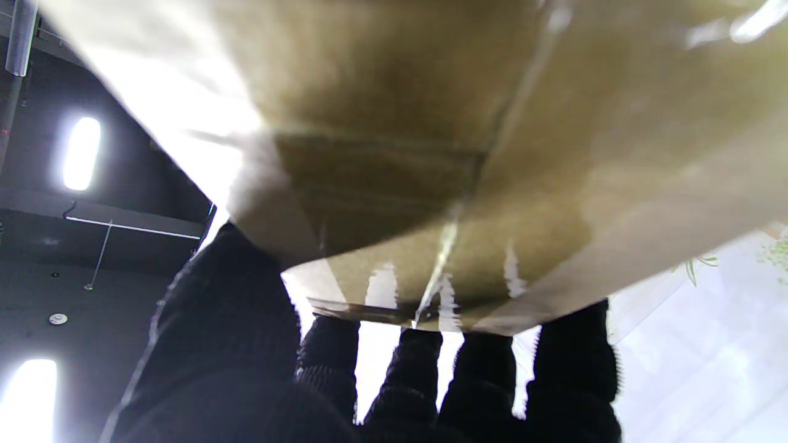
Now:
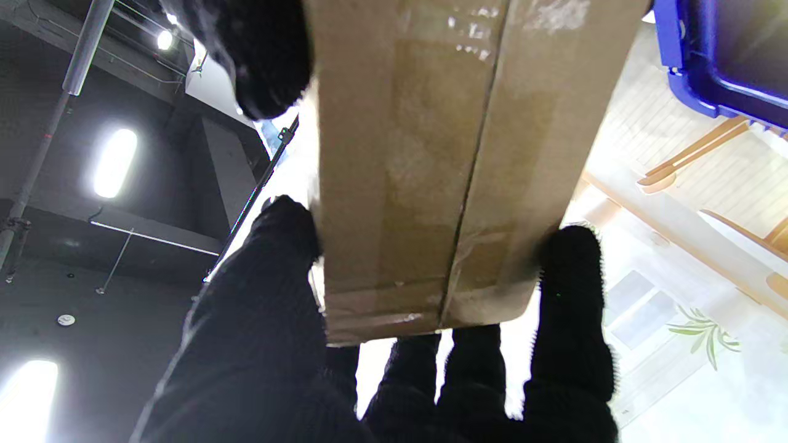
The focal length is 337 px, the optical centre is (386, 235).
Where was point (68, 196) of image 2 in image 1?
[37, 193]
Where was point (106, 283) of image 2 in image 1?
[93, 278]
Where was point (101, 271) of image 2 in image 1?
[86, 267]
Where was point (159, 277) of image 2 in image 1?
[146, 268]
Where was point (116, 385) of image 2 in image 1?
[119, 377]
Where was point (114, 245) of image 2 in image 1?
[95, 239]
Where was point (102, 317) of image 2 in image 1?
[94, 313]
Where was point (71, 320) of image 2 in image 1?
[64, 318]
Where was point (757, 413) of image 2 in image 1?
[735, 322]
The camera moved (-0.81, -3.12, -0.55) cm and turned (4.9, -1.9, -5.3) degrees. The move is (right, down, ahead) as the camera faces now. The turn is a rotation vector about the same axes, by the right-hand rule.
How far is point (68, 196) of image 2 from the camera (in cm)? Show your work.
In image 1: (37, 193)
Lens distortion: small
Without the rotation = (37, 193) rotated by (-4.9, 1.9, 5.3) degrees = (67, 193)
Disparity in y = 193 - 196 = -3 px, too small to triangulate
Depth: about 275.1 cm
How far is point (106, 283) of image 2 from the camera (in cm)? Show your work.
In image 1: (93, 278)
Lens distortion: small
Without the rotation = (93, 278) rotated by (-4.9, 1.9, 5.3) degrees = (105, 280)
Disparity in y = 280 - 283 = -3 px, too small to triangulate
Depth: about 296.2 cm
